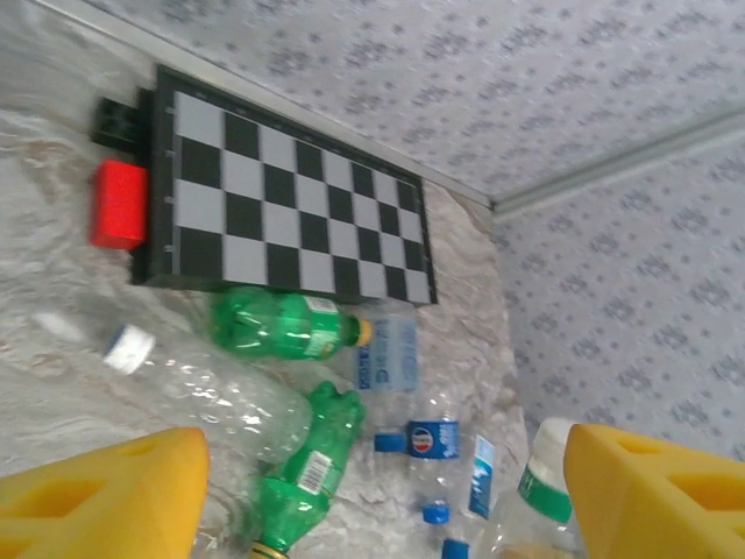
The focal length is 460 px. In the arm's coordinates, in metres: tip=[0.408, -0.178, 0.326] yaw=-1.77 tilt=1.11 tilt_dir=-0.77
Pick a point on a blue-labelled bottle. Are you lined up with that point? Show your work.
Blue-labelled bottle: at (433, 440)
Where the gripper would land if it went straight down: (30, 466)
Gap right in the picture: about 0.360 m
Gap up in the picture: about 0.035 m
Picture right, in the arm's axes = (cos(yaw), sin(yaw)) = (cos(-1.77), sin(-1.77)) = (-0.198, -0.980)
Picture up, in the arm's axes = (-sin(yaw), cos(yaw)) = (0.980, -0.198)
Move = gap right * picture right + gap up * picture up = 0.360 * (-0.198, -0.980) + 0.035 * (0.980, -0.198) = (-0.037, -0.360) m
New position = tip + move = (0.408, -0.178) + (-0.037, -0.360) = (0.371, -0.538) m
Length of the move = sqrt((-0.037)^2 + (-0.360)^2) = 0.362 m
Lined up (within 0.02 m)? 0.362 >= 0.02, so no
